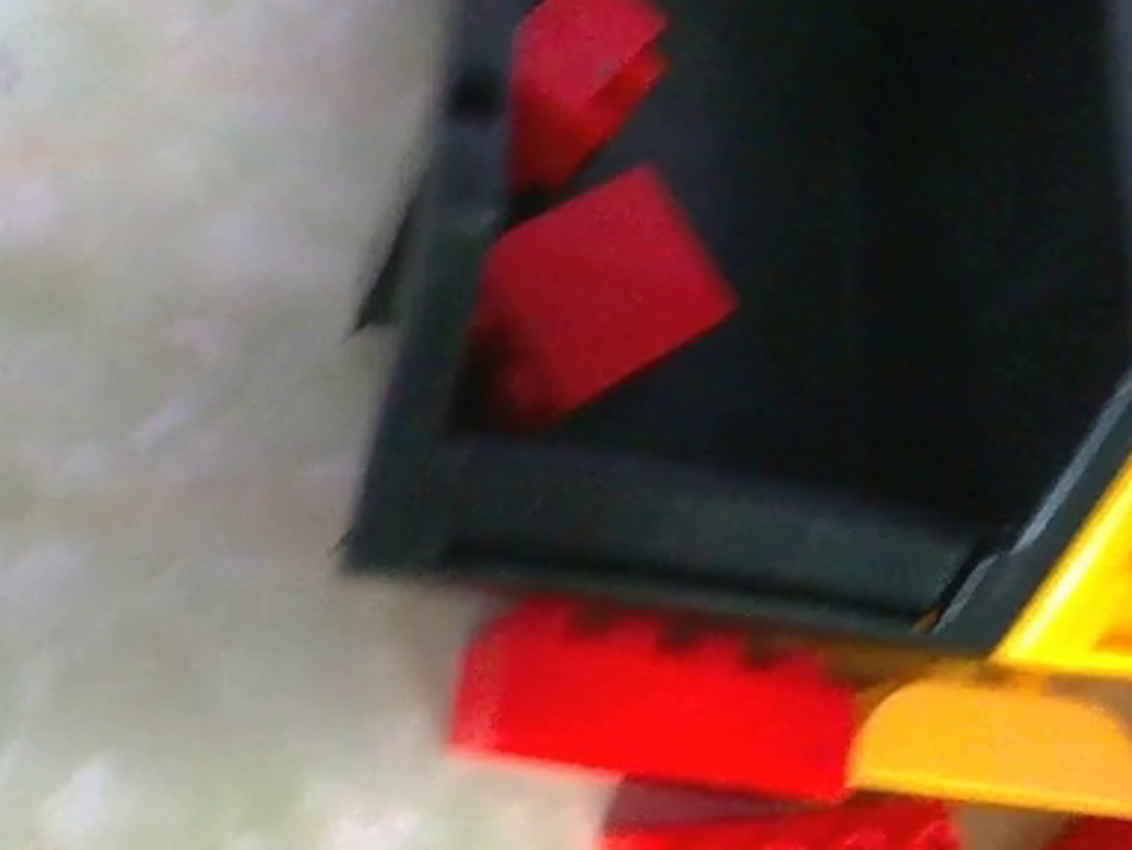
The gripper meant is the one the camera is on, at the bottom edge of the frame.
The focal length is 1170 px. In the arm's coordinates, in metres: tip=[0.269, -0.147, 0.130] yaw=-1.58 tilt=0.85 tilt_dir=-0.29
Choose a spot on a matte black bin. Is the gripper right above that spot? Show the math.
Matte black bin: pixel (715, 546)
Where the gripper would land: (295, 834)
Gap right in the image ≈ 0.062 m
Gap up in the image ≈ 0.048 m
Image right, in the arm's axes = (cos(yaw), sin(yaw)) = (cos(-1.58), sin(-1.58)) = (-0.009, -1.000)
Image up, in the arm's axes = (-sin(yaw), cos(yaw)) = (1.000, -0.009)
Move = gap right * image right + gap up * image up = 0.062 * (-0.009, -1.000) + 0.048 * (1.000, -0.009) = (0.047, -0.062) m
Goal = tip + move = (0.269, -0.147) + (0.047, -0.062) = (0.316, -0.209) m
Length of the move = sqrt(0.047^2 + (-0.062)^2) = 0.078 m
Lined up (within 0.02 m)? 0.078 >= 0.02, so no
